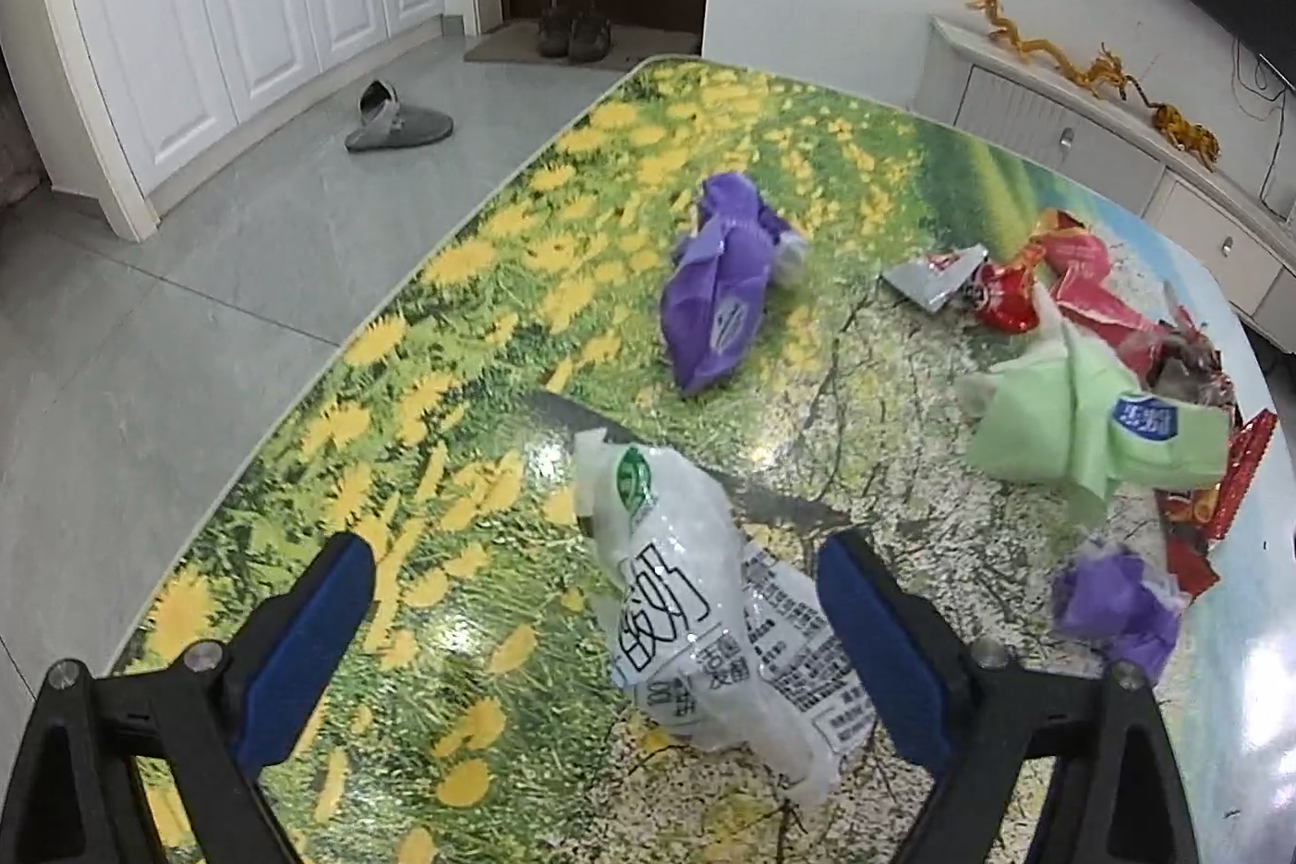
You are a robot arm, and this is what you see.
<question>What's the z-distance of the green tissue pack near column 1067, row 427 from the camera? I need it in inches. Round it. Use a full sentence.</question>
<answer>The camera is separated from the green tissue pack near column 1067, row 427 by 6 inches.</answer>
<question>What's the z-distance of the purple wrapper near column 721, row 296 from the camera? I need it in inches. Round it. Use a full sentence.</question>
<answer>The camera is separated from the purple wrapper near column 721, row 296 by 8 inches.</answer>
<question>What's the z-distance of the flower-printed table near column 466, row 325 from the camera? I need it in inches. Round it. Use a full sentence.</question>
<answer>The camera is separated from the flower-printed table near column 466, row 325 by 9 inches.</answer>
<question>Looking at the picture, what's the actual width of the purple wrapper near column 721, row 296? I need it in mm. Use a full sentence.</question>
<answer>Edge to edge, the purple wrapper near column 721, row 296 spans 34 millimetres.</answer>
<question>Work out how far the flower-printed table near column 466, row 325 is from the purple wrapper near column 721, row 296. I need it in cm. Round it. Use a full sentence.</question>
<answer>Going straight from the flower-printed table near column 466, row 325 to the purple wrapper near column 721, row 296 covers 10 centimetres.</answer>
